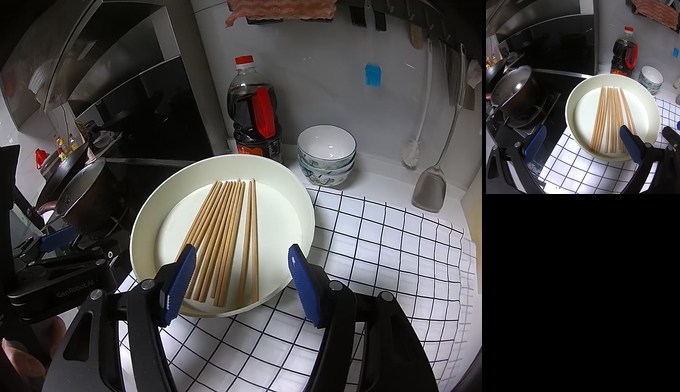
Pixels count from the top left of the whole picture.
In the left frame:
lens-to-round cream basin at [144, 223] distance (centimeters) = 30.6
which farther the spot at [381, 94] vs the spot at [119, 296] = spot at [381, 94]
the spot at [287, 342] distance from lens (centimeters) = 19.8
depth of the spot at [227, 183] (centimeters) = 37.8
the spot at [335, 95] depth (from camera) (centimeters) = 29.0
